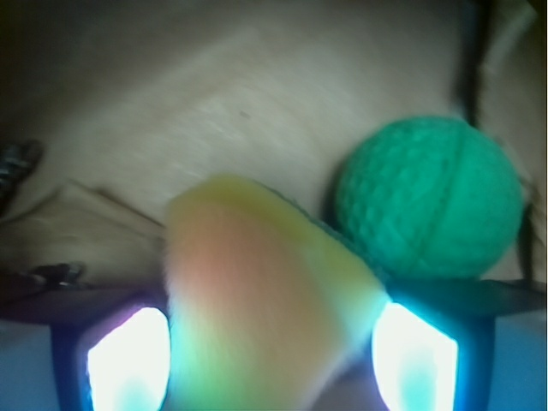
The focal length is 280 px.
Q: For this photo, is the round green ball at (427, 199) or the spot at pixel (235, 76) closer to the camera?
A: the round green ball at (427, 199)
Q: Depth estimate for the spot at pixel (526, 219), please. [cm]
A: 8.8 cm
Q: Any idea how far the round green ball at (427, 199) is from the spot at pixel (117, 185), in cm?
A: 7.7 cm
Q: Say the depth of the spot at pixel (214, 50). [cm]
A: 7.6 cm
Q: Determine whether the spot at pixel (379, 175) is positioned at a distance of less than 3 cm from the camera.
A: nope
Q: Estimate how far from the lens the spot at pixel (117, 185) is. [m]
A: 0.077 m
